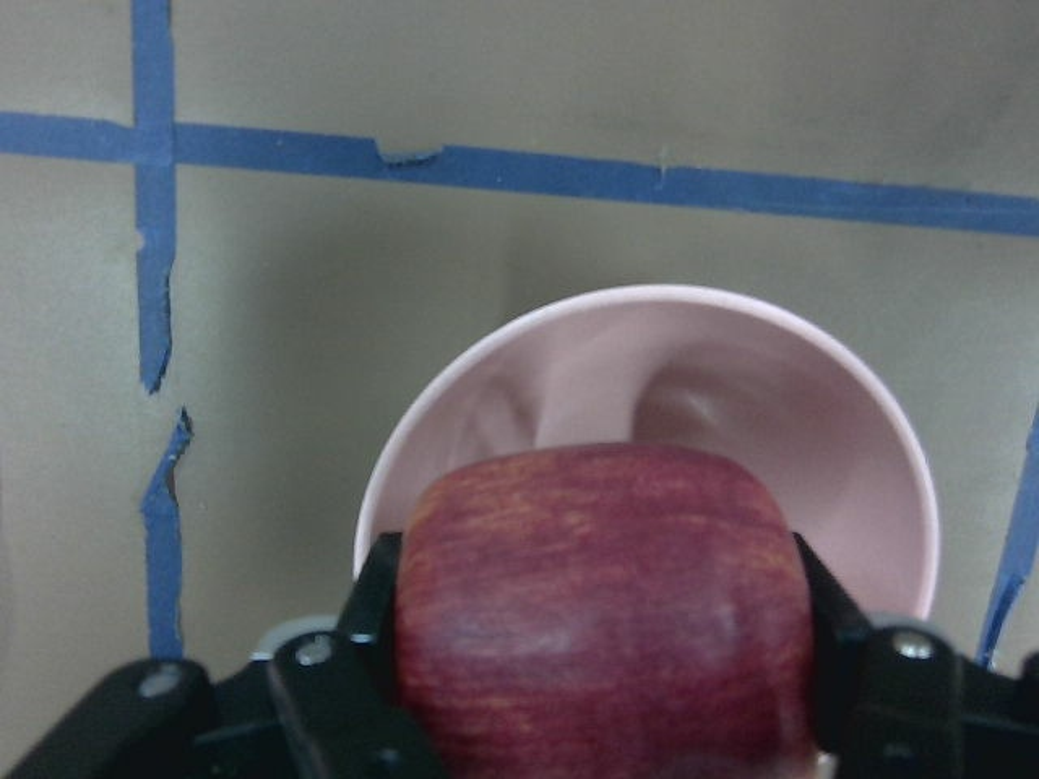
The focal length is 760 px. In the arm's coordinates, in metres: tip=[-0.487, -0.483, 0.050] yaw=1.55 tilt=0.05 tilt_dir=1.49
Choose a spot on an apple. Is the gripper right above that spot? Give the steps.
Apple: pixel (604, 617)
Where the gripper would land: (587, 570)
Error right in the picture ≈ -0.002 m
Error up in the picture ≈ 0.015 m (measured in the arm's xy plane; from this camera angle, the point appears below the landing spot)
Picture right, in the arm's axes = (cos(yaw), sin(yaw)) = (cos(1.55), sin(1.55)) = (0.021, 1.000)
Picture up, in the arm's axes = (-sin(yaw), cos(yaw)) = (-1.000, 0.021)
Move = error right × picture right + error up × picture up = -0.002 × (0.021, 1.000) + 0.015 × (-1.000, 0.021) = (-0.015, -0.002) m
Target = tip + move = (-0.487, -0.483) + (-0.015, -0.002) = (-0.502, -0.485) m
Length of the move = √((-0.015)² + (-0.002)²) = 0.015 m
Lined up (within 0.02 m)? 0.015 < 0.02, so yes
